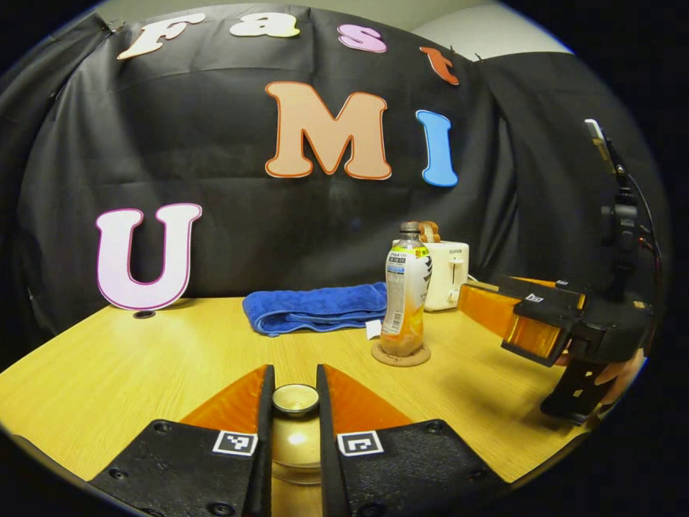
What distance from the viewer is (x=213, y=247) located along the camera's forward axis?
596 millimetres

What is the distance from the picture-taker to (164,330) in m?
0.363

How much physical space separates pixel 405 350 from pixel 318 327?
17.1 cm

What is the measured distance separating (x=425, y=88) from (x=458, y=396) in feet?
3.599

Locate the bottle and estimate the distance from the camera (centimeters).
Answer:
(405,297), 33.9 centimeters

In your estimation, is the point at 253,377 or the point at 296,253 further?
the point at 296,253

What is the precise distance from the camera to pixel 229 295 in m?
0.632

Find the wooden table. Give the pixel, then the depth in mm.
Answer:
(141, 363), 233 mm

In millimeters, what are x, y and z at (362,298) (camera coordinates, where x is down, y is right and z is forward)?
(100, 41, 548)

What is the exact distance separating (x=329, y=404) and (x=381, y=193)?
716 mm

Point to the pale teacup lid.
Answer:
[296, 444]

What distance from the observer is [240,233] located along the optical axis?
61.5 centimetres

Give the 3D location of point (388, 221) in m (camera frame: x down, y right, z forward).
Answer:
(-0.129, 0.139, 0.774)

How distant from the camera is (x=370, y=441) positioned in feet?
0.220

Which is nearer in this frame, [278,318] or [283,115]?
[278,318]

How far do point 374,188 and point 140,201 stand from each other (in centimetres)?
67.9

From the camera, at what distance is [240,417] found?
3.20 inches

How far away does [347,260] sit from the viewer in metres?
0.744

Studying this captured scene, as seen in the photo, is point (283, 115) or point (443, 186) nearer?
point (283, 115)

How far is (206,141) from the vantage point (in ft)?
1.728
